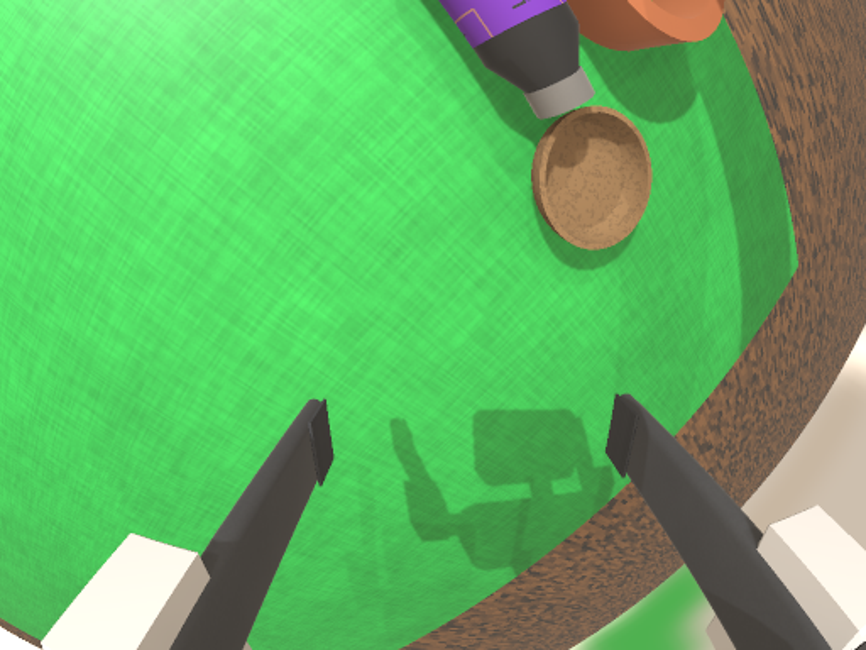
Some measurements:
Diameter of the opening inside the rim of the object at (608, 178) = 6.8 centimeters
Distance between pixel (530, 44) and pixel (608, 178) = 9.9 centimeters
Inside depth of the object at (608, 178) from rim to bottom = 1.5 centimeters
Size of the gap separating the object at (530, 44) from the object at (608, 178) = 0.6 centimeters
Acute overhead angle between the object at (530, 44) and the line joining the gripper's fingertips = 56 deg
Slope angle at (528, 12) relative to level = 19 deg
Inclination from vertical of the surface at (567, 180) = 90 deg
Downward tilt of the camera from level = 61 deg
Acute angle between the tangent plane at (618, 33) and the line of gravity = 0 deg
